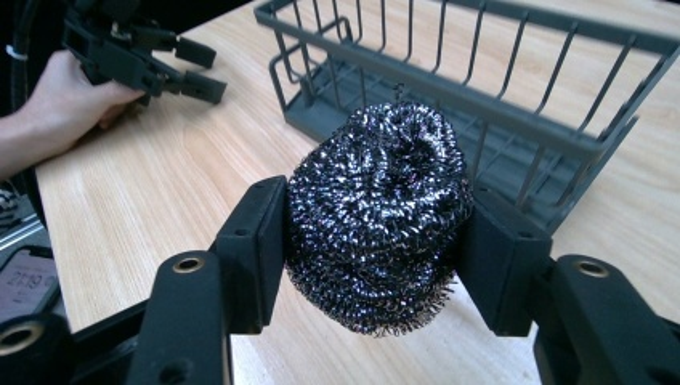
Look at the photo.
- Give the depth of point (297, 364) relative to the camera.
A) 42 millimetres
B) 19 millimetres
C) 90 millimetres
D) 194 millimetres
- D) 194 millimetres
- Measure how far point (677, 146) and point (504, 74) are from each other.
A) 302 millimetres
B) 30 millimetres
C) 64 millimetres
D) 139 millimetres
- D) 139 millimetres
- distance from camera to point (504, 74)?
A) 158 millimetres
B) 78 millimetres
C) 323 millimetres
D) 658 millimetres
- C) 323 millimetres
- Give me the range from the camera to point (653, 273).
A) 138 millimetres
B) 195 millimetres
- B) 195 millimetres
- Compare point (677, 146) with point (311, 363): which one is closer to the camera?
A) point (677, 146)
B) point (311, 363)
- B) point (311, 363)
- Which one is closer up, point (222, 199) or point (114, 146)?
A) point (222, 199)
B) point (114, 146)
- A) point (222, 199)
